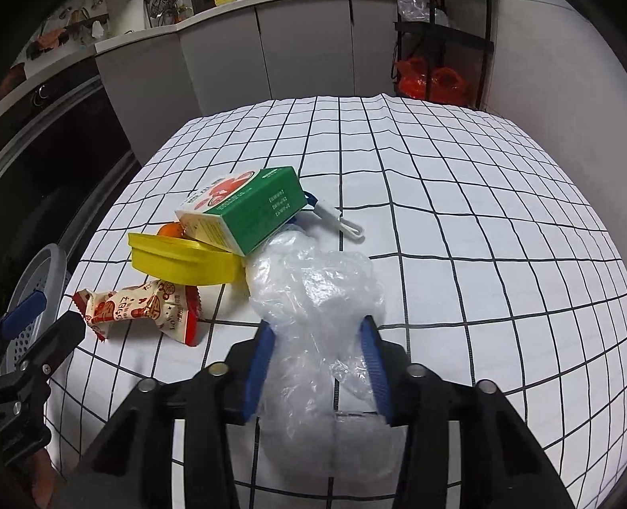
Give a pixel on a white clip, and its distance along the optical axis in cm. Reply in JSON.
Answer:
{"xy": [339, 223], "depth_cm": 16.0}

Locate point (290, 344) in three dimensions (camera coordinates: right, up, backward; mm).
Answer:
(-10, -41, -107)

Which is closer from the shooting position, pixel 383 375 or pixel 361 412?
pixel 383 375

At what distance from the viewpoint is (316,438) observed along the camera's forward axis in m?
0.094

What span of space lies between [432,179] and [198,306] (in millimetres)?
219

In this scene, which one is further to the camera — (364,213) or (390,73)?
(390,73)

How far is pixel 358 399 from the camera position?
10.4 cm

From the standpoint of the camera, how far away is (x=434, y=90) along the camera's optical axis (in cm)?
52.2

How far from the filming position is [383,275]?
0.145 metres

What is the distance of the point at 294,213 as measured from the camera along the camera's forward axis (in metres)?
0.137

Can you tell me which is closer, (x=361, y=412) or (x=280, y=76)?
(x=361, y=412)

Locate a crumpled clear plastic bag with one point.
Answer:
[315,290]

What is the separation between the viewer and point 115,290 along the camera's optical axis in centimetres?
16.4

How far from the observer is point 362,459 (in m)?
0.084

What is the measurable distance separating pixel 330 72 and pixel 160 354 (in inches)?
41.74

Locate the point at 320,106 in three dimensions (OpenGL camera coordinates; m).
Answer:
(0.011, 0.238, -0.342)

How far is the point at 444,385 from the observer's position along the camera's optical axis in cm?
6.4

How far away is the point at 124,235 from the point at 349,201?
23.5cm

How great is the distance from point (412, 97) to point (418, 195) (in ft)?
2.172
